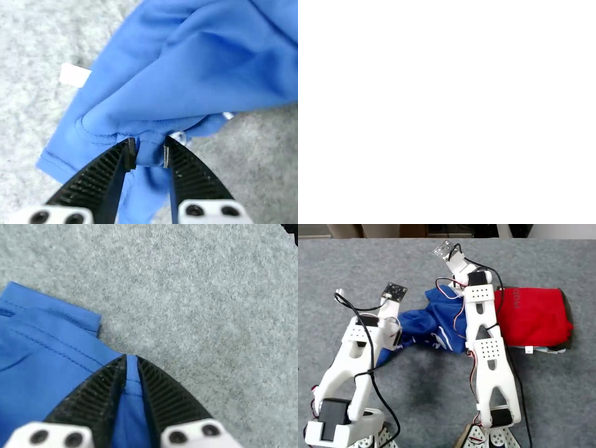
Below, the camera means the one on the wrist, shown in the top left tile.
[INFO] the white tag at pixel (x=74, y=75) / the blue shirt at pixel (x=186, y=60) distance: 0.083 m
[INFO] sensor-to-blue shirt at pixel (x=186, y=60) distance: 0.131 m
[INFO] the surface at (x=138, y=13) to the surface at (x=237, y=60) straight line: 0.073 m
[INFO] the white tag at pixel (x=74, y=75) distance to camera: 0.158 m
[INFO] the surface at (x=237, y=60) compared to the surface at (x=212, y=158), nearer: the surface at (x=237, y=60)
